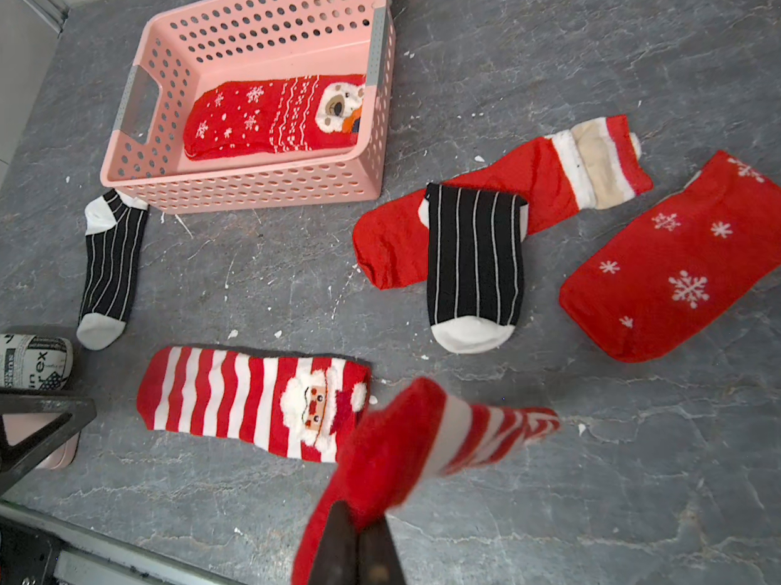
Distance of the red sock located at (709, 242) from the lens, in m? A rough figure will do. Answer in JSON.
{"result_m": 0.29}

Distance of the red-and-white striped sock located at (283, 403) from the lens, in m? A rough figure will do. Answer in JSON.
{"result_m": 0.37}

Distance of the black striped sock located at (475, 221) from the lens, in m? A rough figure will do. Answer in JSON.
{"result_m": 0.35}

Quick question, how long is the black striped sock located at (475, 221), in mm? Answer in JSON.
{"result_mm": 125}

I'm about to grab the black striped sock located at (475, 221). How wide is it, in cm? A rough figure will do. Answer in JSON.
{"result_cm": 8}

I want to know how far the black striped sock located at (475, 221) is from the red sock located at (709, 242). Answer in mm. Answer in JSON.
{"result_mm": 158}

